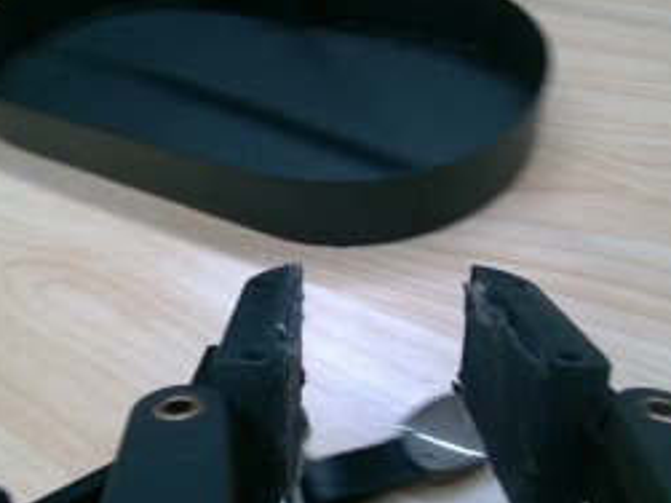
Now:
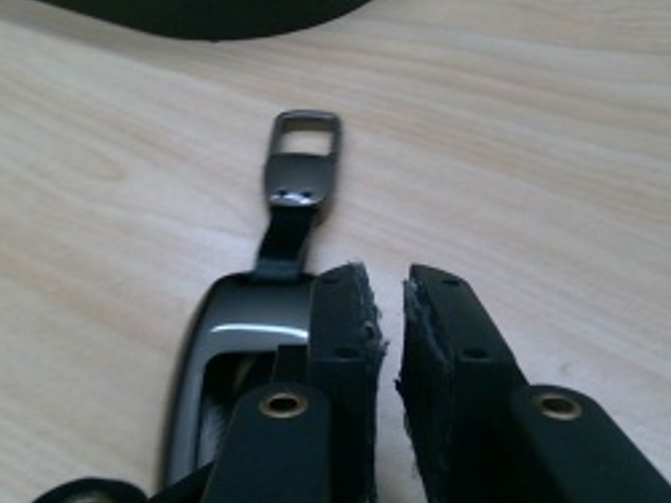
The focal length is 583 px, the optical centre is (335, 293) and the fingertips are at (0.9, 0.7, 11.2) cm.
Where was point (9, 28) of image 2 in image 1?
[146, 232]
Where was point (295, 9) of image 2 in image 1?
[421, 210]
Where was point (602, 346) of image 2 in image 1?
out of view
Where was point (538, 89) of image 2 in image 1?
out of view
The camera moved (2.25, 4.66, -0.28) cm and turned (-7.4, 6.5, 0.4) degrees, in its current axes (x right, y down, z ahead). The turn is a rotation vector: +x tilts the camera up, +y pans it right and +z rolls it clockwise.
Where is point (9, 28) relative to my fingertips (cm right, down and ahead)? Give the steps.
Match in image 1: (146, 232)
Lens distortion: small
Without the rotation = (146, 232) rotated by (7.4, -6.5, -0.4) degrees = (64, 151)
Parallax in y = 151 - 28 = 123 px
Pixels from centre = 151 - 293 = -142 px
Depth = (focal length * move down - pixels from centre * move ahead) / parallax = (583 * 4.66 - (-142) * (-0.28)) / 123 = (2716.78 - 39.76) / 123 = 2677.02 / 123 = 21.8 cm
Right of the camera = (x - centre x) * depth / focal length = (9 - 335) * 21.8 / 583 = -12.2 cm
Down from the camera = (y - centre y) * depth / focal length = (28 - 293) * 21.8 / 583 = -9.9 cm
From the fingertips = (right, down, depth) - fingertips = (-12.2, -9.9, 21.8) - (0.9, 0.7, 11.2) = (-13.1, -10.6, 10.6) cm
Is that point where the fingertips would close? no
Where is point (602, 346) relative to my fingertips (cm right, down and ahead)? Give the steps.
Match in image 1: out of view, so can't triangulate
Estimated depth ≈ 14.1 cm
Right of the camera = (x - centre x) * depth / focal length = (602 - 335) * 14.1 / 583 = 6.5 cm
Down from the camera = (y - centre y) * depth / focal length = (346 - 293) * 14.1 / 583 = 1.3 cm
From the fingertips = (right, down, depth) - fingertips = (6.5, 1.3, 14.1) - (0.9, 0.7, 11.2) = (5.6, 0.6, 2.9) cm
Is that point where the fingertips would close? no
